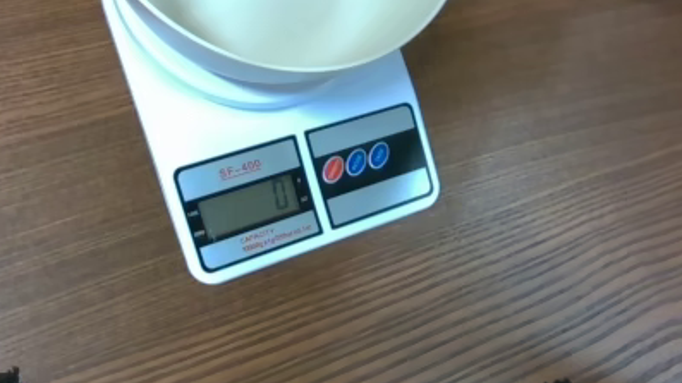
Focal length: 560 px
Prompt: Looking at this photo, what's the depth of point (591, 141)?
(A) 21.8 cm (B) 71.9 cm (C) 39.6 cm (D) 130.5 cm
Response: (C) 39.6 cm

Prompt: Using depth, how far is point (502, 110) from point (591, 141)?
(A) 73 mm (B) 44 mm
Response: (A) 73 mm

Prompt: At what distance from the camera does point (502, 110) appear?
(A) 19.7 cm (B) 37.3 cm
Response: (B) 37.3 cm

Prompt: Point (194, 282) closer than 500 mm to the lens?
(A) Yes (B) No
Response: (A) Yes

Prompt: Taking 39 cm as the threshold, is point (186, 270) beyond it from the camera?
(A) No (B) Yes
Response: (A) No

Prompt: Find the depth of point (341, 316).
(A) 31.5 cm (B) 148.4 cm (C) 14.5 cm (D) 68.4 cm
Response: (A) 31.5 cm

